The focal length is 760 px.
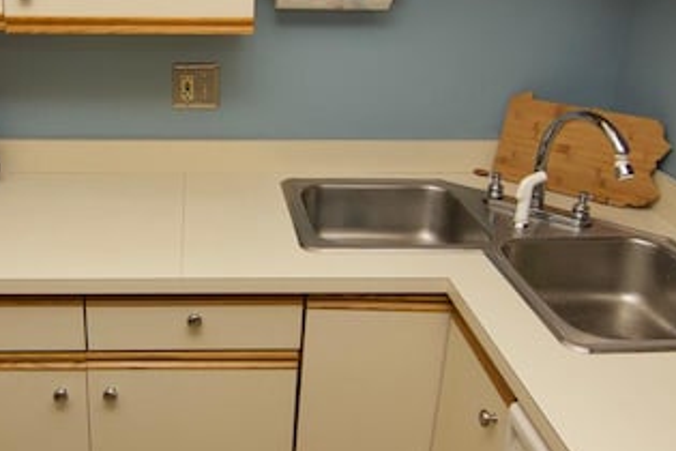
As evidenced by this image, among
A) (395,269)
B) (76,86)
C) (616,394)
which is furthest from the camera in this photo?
(76,86)

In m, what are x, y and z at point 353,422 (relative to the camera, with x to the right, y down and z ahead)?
(0.02, 0.40, 1.61)

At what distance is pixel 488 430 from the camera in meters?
1.35

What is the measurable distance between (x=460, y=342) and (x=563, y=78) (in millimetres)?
878

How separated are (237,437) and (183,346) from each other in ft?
0.79

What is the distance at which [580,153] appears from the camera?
74.4 inches

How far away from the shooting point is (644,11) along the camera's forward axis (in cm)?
194

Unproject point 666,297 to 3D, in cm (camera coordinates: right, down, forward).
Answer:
(65, 14, 169)

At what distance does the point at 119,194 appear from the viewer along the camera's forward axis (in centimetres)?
175

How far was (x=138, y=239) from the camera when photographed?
4.99 feet

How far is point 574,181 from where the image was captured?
1.91 metres

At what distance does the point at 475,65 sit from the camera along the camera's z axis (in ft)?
6.47

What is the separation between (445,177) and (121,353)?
3.12 ft

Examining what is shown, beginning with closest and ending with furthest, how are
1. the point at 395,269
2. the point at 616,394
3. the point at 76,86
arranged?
the point at 616,394
the point at 395,269
the point at 76,86

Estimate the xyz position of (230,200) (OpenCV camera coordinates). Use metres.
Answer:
(-0.25, -0.06, 1.76)

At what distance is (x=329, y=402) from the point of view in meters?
1.59

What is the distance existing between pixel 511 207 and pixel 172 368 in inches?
33.4

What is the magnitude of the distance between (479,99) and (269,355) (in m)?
0.90

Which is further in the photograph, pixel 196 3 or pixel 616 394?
pixel 196 3

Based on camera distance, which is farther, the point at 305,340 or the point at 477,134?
the point at 477,134

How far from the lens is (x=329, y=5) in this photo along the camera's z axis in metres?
1.71

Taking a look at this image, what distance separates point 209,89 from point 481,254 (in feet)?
2.54

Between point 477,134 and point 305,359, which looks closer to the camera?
point 305,359
